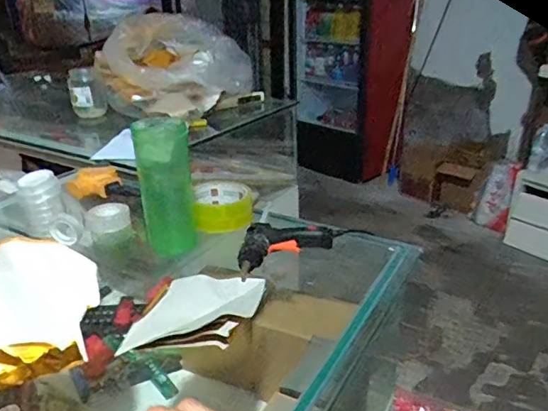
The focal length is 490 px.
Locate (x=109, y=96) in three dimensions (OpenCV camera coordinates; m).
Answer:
(-0.387, -0.258, 1.161)

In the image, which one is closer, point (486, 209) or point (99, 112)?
point (99, 112)

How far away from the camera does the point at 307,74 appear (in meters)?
2.60

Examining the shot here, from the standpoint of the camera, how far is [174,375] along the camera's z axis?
716mm

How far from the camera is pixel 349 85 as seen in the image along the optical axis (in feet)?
7.56

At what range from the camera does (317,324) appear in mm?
625

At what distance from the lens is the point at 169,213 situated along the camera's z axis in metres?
0.61

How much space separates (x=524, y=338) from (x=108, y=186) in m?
1.59

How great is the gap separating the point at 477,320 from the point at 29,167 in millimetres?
1569

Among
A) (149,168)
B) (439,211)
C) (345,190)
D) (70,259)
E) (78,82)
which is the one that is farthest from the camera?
(345,190)

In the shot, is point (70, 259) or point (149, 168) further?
point (149, 168)

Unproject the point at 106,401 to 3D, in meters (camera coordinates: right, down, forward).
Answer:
(-0.236, 0.275, 0.692)

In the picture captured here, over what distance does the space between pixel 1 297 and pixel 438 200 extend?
2.38m

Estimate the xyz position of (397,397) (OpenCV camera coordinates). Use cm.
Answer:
(32.9, 51.4, 131.7)

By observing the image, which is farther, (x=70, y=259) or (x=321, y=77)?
(x=321, y=77)

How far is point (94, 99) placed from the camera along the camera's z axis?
1.18 metres

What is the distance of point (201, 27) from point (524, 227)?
4.996ft

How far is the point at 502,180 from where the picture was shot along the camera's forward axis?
2.14 m

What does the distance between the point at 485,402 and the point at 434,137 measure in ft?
5.02

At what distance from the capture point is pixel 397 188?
2.75 m

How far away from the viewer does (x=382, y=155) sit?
2571 millimetres

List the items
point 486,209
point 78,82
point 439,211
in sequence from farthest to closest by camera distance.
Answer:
point 439,211
point 486,209
point 78,82

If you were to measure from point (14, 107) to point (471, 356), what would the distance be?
1673 millimetres
